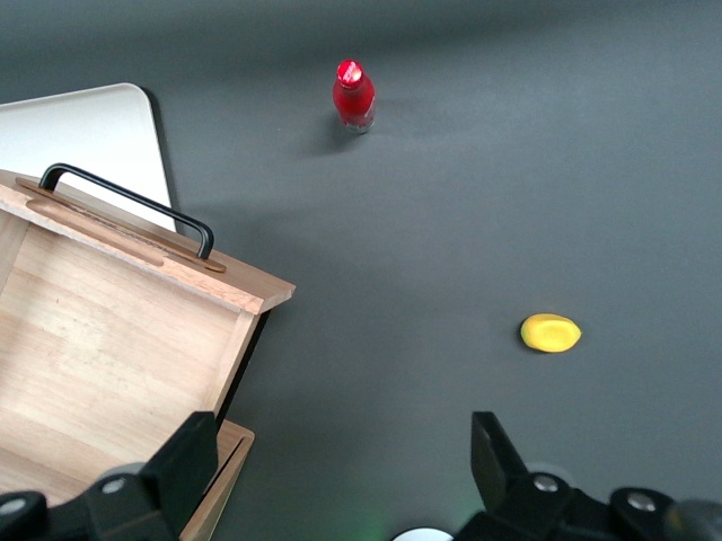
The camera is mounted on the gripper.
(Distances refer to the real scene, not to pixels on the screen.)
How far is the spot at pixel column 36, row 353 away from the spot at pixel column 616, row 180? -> 794 mm
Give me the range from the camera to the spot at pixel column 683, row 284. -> 665 mm
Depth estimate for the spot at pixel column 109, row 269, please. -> 464 mm
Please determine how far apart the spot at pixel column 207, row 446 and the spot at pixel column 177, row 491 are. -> 22 mm
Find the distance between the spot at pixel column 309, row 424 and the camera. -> 693 mm
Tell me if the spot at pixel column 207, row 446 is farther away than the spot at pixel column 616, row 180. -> no
